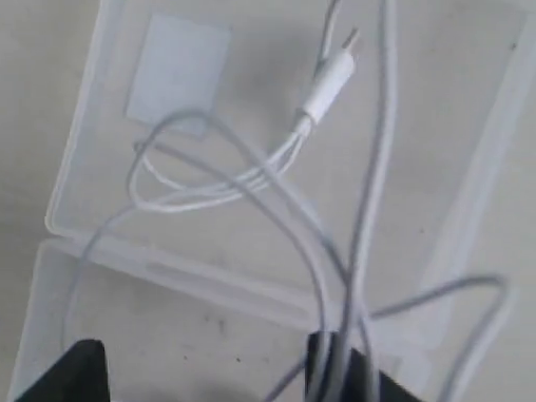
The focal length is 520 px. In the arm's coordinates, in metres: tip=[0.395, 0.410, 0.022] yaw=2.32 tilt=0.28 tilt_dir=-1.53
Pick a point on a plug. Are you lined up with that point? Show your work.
Plug: at (326, 90)
Spot straight below the gripper: (228, 320)
Gap right in the image ≈ 0.024 m
Gap up in the image ≈ 0.068 m
Image right, in the arm's axes = (cos(yaw), sin(yaw)) = (cos(2.32), sin(2.32)) = (-0.681, 0.732)
Image up, in the arm's axes = (-sin(yaw), cos(yaw)) = (-0.732, -0.681)
Move = gap right × image right + gap up × image up = 0.024 × (-0.681, 0.732) + 0.068 × (-0.732, -0.681) = (-0.066, -0.029) m
New position = tip + move = (0.395, 0.410) + (-0.066, -0.029) = (0.329, 0.381) m
Length of the move = √((-0.066)² + (-0.029)²) = 0.072 m
Lined up (within 0.02 m)? 0.072 ≥ 0.02, so no
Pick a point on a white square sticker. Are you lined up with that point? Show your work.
White square sticker: at (176, 68)
Spot straight below the gripper: (228, 320)
Gap right in the image ≈ -0.019 m
Gap up in the image ≈ 0.074 m
Image right, in the arm's axes = (cos(yaw), sin(yaw)) = (cos(2.32), sin(2.32)) = (-0.681, 0.732)
Image up, in the arm's axes = (-sin(yaw), cos(yaw)) = (-0.732, -0.681)
Move = gap right × image right + gap up × image up = -0.019 × (-0.681, 0.732) + 0.074 × (-0.732, -0.681) = (-0.041, -0.064) m
New position = tip + move = (0.395, 0.410) + (-0.041, -0.064) = (0.354, 0.346) m
Length of the move = √((-0.041)² + (-0.064)²) = 0.076 m
Lined up (within 0.02 m)? 0.076 ≥ 0.02, so no
